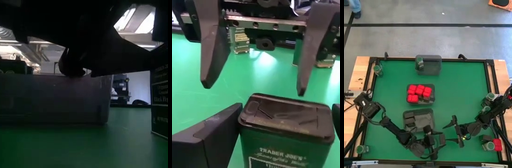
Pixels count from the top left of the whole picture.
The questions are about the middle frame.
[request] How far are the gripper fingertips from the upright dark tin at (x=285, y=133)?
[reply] 1.2 inches
